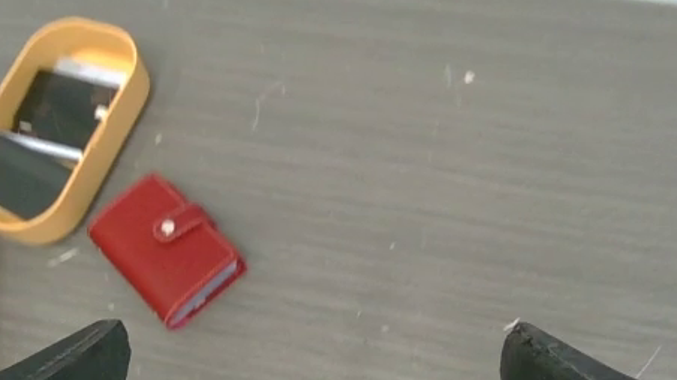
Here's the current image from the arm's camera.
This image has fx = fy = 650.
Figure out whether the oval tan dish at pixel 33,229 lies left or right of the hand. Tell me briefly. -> Easy: left.
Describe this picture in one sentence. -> A small red wallet with a snap strap lies on a grey wood-grain surface near a yellow-orange tray holding dark items, with two dark gripper fingers at the bottom edge.
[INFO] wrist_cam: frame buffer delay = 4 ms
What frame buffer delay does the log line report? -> The log line reports a frame buffer delay of 4 ms.
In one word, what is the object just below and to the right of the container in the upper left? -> Wallet
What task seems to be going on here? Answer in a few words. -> Possibly picking up tabletop items
